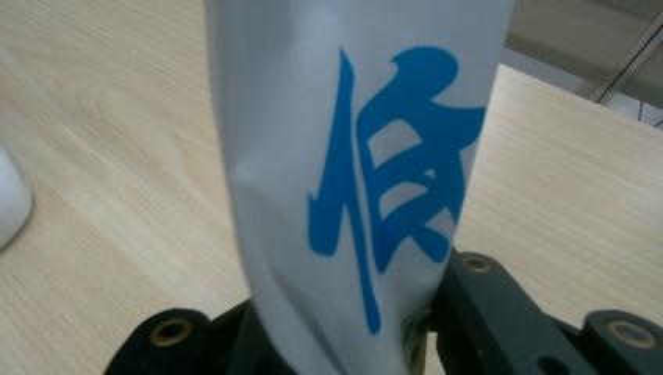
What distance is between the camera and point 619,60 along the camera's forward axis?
1137 mm

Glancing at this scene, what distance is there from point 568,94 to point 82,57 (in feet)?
1.523

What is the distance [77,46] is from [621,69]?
59.49 inches

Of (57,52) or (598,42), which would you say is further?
(598,42)

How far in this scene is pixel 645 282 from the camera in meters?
0.200

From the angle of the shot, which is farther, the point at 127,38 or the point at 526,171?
the point at 127,38

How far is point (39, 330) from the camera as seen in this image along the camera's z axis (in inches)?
5.08

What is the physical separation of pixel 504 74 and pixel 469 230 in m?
0.254

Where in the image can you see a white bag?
[351, 139]

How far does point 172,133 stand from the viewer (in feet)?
0.714

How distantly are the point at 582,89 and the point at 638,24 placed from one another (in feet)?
0.817

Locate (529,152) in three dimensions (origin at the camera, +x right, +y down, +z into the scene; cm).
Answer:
(16.1, -2.8, 27.4)

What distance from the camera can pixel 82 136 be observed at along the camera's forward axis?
0.202 meters

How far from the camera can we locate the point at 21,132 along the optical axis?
197 mm

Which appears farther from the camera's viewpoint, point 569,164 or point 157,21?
point 157,21

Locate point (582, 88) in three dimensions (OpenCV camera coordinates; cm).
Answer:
(93.0, -36.7, 124.7)

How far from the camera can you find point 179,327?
0.204ft

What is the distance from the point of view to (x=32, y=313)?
133mm
